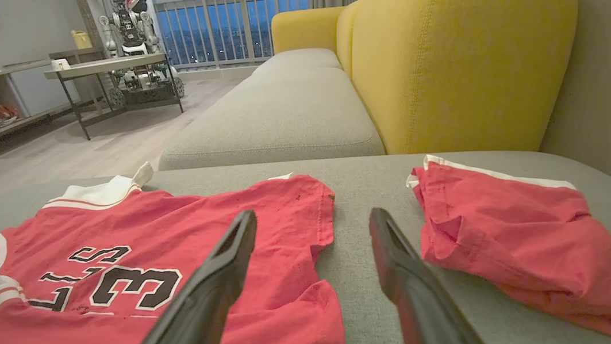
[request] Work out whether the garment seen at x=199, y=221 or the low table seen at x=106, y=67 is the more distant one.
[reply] the low table
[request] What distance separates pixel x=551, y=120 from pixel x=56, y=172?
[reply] approx. 200 cm
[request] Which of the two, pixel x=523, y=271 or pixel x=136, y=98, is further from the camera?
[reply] pixel x=136, y=98
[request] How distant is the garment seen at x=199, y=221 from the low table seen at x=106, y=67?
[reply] approx. 198 cm
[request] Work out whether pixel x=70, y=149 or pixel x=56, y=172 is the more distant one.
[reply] pixel x=70, y=149
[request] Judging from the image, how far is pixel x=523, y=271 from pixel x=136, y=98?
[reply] approx. 290 cm
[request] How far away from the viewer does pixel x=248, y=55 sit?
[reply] approx. 342 cm
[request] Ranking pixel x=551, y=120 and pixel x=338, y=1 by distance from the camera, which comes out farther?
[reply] pixel x=338, y=1
